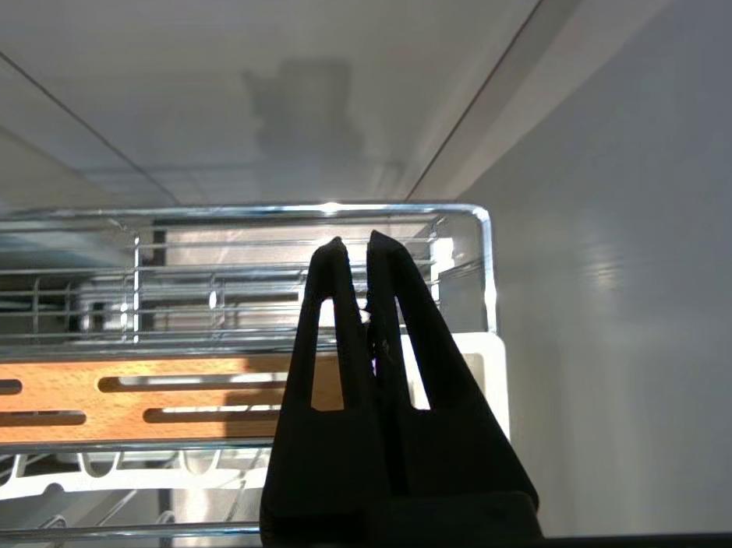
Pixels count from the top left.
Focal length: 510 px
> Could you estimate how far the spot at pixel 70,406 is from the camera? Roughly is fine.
About 263 mm.
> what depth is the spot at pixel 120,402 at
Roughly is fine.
About 266 mm.
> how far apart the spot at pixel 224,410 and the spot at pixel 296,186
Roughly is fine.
About 388 mm.
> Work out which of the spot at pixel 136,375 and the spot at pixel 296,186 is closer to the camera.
The spot at pixel 136,375.
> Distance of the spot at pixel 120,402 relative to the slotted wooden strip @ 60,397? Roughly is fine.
About 34 mm.
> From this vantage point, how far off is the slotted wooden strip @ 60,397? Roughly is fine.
About 264 mm.
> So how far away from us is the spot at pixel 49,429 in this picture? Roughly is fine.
About 262 mm.
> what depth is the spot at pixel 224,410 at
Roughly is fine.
About 268 mm.
